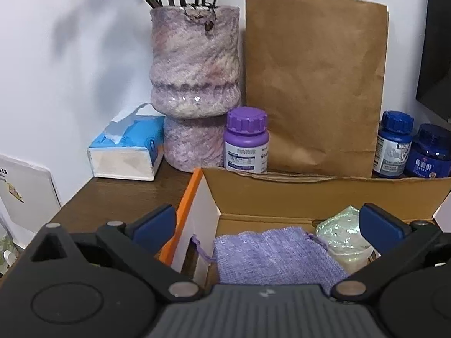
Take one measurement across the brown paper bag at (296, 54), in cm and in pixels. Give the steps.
True size ≈ 20.4 cm
Edges: (244, 50), (385, 61)
Size in the image = √((385 − 244)² + (61 − 50)²) = 141 px
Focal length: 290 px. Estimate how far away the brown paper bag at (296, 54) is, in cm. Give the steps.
Distance from the camera = focal length × true size ÷ size in the image = 290 × 20.4 ÷ 141 = 42.0 cm
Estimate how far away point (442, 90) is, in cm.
35.2
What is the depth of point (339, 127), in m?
0.397
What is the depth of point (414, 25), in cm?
40.1
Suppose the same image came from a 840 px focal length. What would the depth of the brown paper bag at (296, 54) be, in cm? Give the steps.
Distance from the camera = focal length × true size ÷ size in the image = 840 × 20.4 ÷ 141 = 121.5 cm
